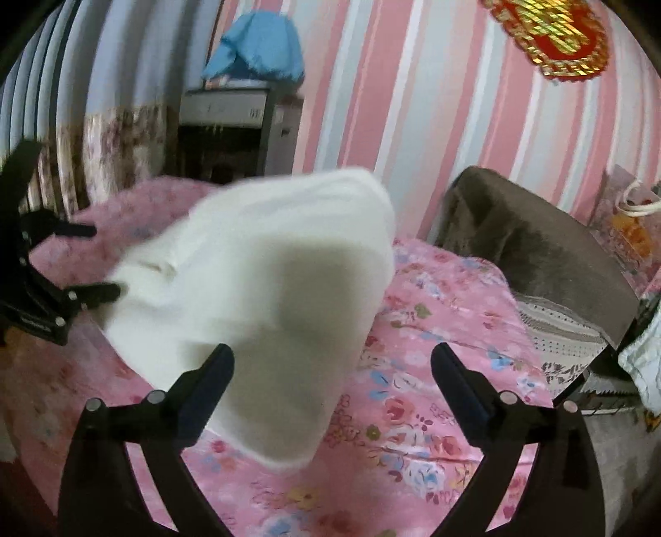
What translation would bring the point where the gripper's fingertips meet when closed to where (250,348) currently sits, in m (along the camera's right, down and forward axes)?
(-0.053, 0.014, 0.026)

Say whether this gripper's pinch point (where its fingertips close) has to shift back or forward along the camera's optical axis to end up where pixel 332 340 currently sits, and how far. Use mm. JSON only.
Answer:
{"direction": "forward", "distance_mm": 41}

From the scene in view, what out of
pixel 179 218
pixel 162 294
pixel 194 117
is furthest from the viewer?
pixel 194 117

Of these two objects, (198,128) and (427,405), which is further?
(198,128)

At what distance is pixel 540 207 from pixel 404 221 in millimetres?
548

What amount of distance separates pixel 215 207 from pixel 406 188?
0.840 m

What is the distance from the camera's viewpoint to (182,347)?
150 mm

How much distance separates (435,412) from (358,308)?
0.441 feet

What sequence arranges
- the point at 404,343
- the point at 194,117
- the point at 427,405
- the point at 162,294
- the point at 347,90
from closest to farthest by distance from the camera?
the point at 162,294 < the point at 427,405 < the point at 404,343 < the point at 194,117 < the point at 347,90

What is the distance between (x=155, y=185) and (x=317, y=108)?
643 millimetres

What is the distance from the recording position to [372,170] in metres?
0.917

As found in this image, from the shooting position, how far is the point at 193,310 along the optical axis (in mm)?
165

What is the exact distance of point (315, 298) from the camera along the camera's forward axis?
18.1 cm

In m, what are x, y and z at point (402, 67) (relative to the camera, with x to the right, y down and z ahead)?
(0.260, -0.732, 0.672)

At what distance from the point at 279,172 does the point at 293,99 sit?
11.15 inches

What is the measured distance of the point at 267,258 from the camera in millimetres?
188

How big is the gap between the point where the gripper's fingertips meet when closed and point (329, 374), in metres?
0.042

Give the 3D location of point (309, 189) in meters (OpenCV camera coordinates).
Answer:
(-0.024, -0.095, 0.283)

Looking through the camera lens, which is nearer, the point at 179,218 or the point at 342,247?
the point at 342,247

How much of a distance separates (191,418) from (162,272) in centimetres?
16.2

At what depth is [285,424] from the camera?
0.425 ft

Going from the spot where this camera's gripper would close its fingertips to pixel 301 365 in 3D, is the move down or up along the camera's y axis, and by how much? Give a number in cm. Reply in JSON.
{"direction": "down", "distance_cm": 2.4}

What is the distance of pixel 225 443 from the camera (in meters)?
0.158

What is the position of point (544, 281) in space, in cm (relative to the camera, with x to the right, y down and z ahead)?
(52.1, 2.5, 45.7)

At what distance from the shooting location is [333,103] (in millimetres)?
812

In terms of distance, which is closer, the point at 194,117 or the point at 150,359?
the point at 150,359

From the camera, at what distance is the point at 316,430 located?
134 mm
